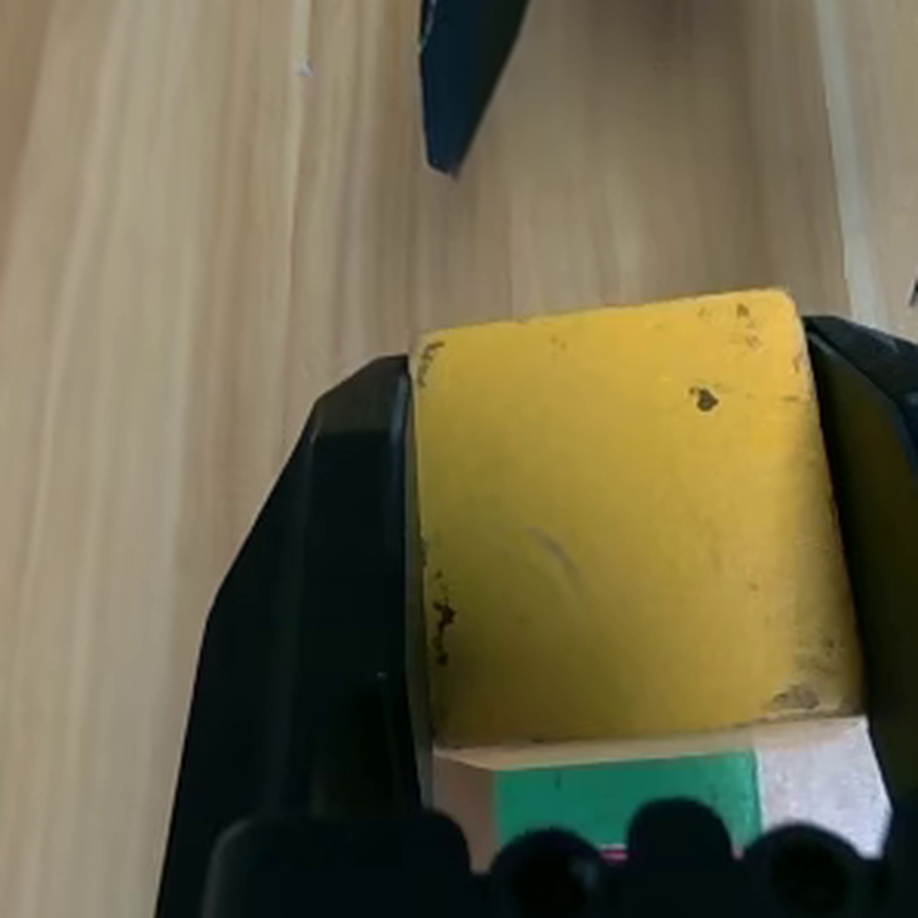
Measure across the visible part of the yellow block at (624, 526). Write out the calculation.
Physical size ≈ 3.8 cm
Edge pixels: (597, 312), (651, 738)
Size in pixels = √((651 - 597)² + (738 - 312)²) = 429 px
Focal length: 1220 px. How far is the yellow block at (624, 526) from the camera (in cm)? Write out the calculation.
Distance = focal length × physical size / size in pixels = 1220 × 3.8 / 429 = 10.8 cm
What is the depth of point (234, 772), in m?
0.076
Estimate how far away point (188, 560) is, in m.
0.286
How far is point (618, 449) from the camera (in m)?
0.110
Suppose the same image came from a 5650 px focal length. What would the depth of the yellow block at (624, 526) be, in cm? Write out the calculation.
Distance = focal length × physical size / size in pixels = 5650 × 3.8 / 429 = 50.0 cm
